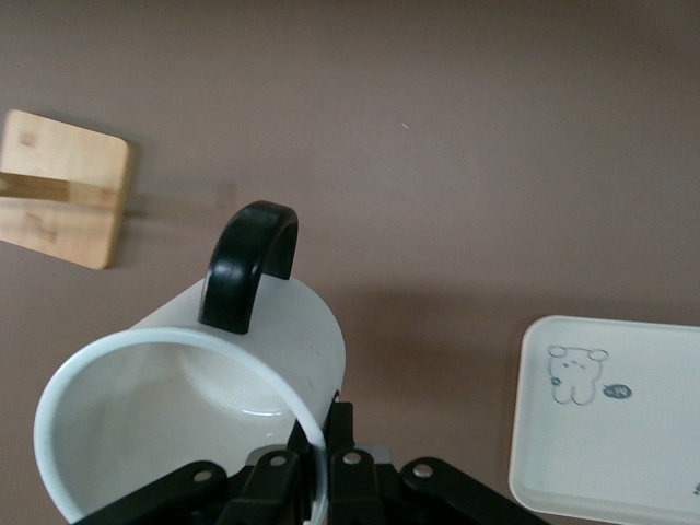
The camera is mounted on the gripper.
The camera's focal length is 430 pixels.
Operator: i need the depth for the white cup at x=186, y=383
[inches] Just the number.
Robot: 7.9
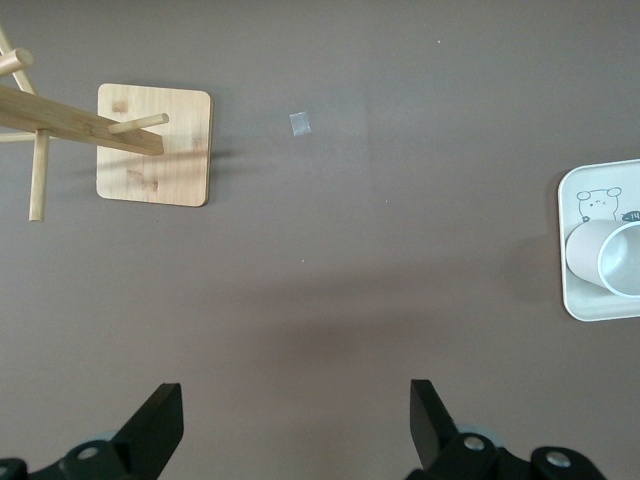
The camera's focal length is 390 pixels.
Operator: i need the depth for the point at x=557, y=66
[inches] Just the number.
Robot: 20.2
